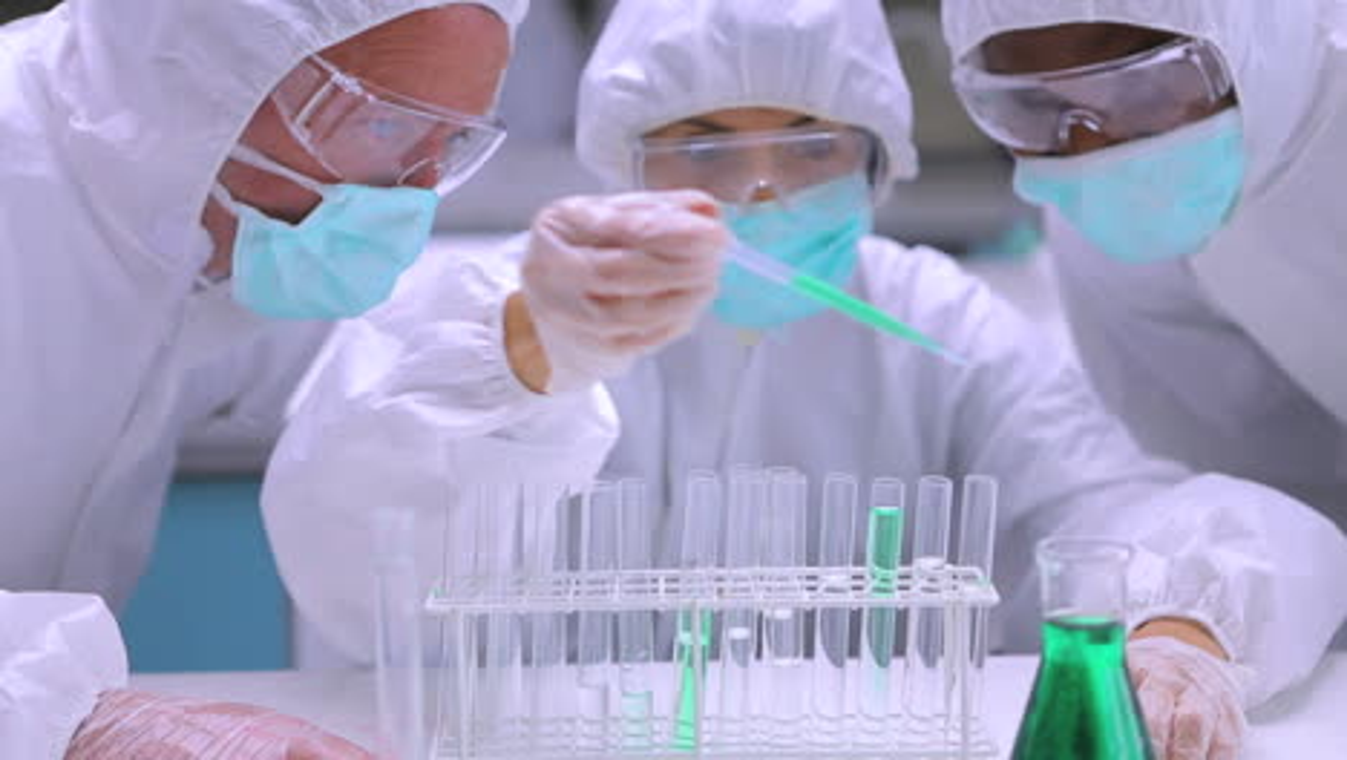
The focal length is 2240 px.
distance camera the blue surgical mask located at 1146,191 1.48 m
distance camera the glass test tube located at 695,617 1.14 m
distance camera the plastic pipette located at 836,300 1.19 m
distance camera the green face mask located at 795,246 1.59 m
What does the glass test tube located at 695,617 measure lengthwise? 0.15 m
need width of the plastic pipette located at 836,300 0.01 m
